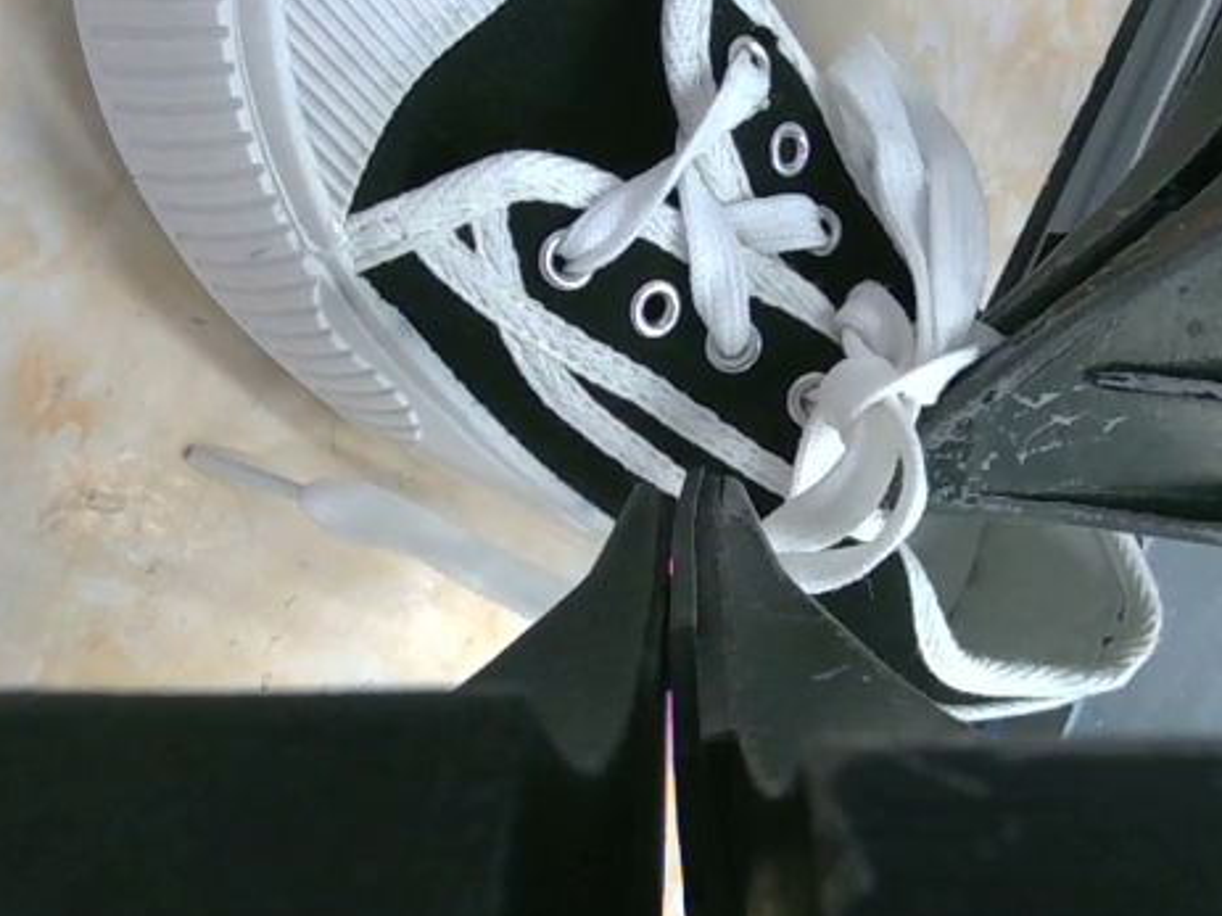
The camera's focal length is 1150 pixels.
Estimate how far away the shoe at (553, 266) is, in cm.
18.0
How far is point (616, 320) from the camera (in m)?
0.17
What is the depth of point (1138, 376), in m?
0.17
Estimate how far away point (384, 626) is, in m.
0.21
